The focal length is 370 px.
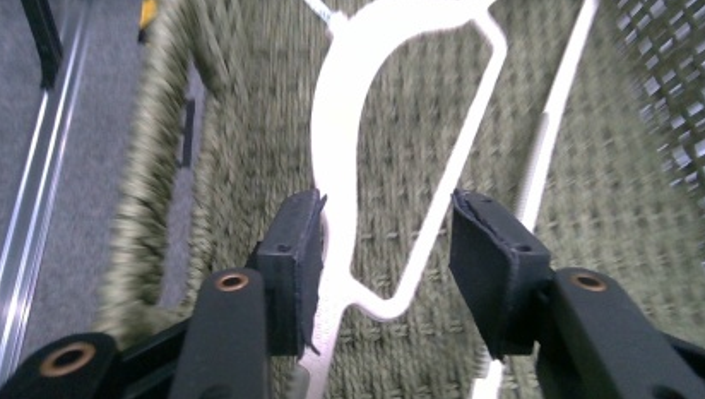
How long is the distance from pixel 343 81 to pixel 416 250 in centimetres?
10.1

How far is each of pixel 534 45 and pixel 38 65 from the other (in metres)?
1.41

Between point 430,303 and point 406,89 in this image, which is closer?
point 430,303

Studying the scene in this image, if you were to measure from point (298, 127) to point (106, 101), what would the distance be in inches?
42.27

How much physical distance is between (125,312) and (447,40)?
9.61 inches

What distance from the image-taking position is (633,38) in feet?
0.81

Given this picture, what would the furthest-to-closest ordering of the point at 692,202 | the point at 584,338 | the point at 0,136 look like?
the point at 0,136, the point at 692,202, the point at 584,338

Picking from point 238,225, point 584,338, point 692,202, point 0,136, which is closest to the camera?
point 584,338

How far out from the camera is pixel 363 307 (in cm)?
18.4

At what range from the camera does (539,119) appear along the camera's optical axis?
0.22 metres

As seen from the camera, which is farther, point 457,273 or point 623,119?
point 623,119

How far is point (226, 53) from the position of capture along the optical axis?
157mm

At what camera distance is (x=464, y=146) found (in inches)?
8.62

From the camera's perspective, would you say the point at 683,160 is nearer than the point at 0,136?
Yes

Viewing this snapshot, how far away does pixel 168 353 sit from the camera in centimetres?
6.2

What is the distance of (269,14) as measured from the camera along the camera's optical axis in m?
0.24

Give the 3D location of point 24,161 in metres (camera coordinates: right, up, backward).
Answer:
(-0.899, 0.103, -1.002)

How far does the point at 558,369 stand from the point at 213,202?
0.373 feet

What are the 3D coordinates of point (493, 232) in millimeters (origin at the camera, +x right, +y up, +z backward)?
(31, -7, -82)

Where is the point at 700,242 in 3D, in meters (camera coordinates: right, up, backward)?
(0.192, -0.024, -0.206)

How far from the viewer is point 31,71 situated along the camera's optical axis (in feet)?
3.63

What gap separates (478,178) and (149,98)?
175 millimetres

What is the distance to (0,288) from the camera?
2.829 feet
